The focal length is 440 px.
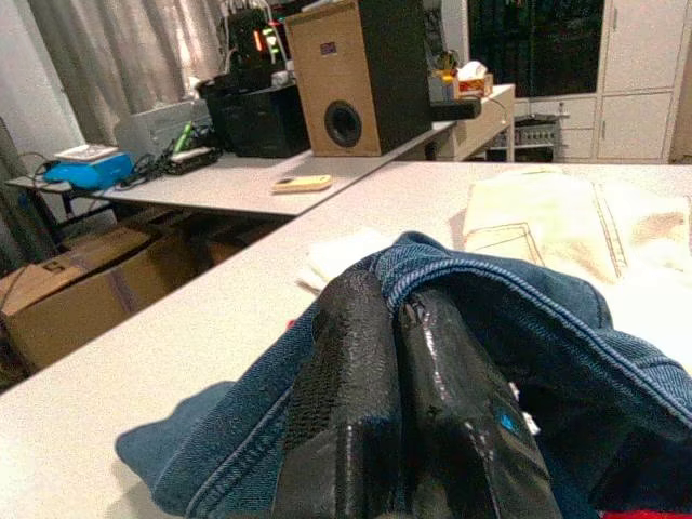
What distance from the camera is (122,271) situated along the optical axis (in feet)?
3.852

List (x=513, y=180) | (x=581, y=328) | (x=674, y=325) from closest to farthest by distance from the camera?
(x=581, y=328) < (x=674, y=325) < (x=513, y=180)

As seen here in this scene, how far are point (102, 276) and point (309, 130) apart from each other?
65.2cm

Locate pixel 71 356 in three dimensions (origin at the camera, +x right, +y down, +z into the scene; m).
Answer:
(-0.322, 0.107, 0.506)

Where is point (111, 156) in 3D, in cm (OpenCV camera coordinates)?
(-67.8, -30.1, 124.1)

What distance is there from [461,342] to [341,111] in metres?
1.025

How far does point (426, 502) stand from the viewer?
0.206 ft

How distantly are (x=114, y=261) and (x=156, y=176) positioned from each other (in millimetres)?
261

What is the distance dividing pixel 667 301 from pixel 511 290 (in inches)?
12.24

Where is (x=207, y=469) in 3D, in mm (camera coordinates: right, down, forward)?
(-39, 56, 120)

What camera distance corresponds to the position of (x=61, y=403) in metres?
0.432

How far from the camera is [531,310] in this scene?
0.087m

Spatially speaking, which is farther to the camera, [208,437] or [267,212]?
[267,212]

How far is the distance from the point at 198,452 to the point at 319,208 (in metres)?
0.703

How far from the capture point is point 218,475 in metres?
0.117

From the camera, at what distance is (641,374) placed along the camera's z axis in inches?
3.28

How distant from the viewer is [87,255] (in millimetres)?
1257

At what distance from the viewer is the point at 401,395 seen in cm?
6.8

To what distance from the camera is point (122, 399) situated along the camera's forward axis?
41.9 centimetres

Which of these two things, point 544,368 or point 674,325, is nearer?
point 544,368

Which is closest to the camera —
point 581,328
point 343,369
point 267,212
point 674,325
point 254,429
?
point 343,369

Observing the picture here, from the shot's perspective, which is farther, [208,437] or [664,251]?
[664,251]

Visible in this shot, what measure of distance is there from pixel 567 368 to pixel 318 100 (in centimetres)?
105.1
